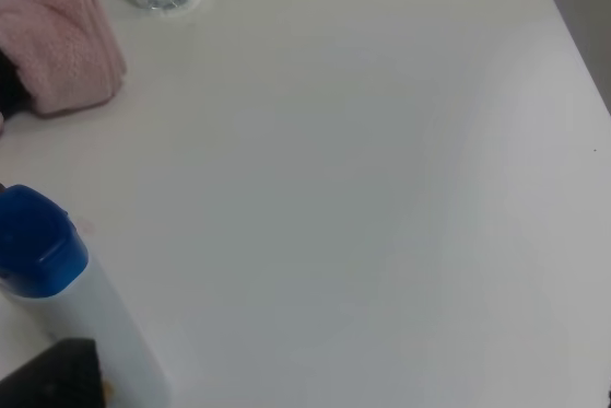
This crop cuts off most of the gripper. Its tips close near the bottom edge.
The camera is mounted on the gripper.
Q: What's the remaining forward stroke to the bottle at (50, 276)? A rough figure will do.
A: 11cm.
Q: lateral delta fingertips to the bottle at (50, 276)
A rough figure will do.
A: 11cm left.
